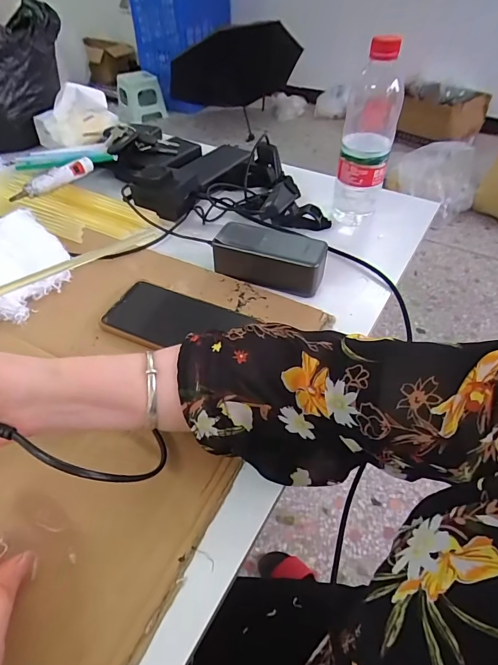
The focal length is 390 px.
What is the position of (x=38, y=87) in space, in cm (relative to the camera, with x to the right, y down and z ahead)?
(-40.6, -47.1, 75.2)

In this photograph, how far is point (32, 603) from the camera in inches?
9.98

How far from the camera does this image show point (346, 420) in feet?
0.907

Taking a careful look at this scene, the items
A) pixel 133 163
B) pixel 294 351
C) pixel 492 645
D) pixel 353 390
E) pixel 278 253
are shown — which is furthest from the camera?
pixel 133 163

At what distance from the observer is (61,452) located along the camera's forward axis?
32.1 cm

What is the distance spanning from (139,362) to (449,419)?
0.693ft

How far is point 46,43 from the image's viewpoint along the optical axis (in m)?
0.764

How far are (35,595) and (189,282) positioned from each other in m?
0.328

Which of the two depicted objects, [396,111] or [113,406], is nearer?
[113,406]

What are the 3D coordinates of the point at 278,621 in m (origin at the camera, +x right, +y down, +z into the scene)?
(0.032, 0.312, 0.422)

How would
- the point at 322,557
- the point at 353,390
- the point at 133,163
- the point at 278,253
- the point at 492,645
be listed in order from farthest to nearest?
the point at 322,557
the point at 133,163
the point at 278,253
the point at 353,390
the point at 492,645

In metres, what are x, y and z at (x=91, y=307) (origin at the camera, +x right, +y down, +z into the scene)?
(-0.183, -0.029, 0.454)

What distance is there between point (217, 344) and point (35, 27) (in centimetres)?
78.6

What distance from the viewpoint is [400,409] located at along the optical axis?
244mm

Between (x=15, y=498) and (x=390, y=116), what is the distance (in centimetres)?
56.4

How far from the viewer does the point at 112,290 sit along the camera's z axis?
0.472 meters

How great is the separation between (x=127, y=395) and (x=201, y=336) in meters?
0.072

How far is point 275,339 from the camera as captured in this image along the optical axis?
310 millimetres

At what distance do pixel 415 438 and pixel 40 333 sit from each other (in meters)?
0.381

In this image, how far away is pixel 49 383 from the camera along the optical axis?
268mm

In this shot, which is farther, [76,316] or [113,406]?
[76,316]

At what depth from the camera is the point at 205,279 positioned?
479 millimetres

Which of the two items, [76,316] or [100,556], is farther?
[76,316]
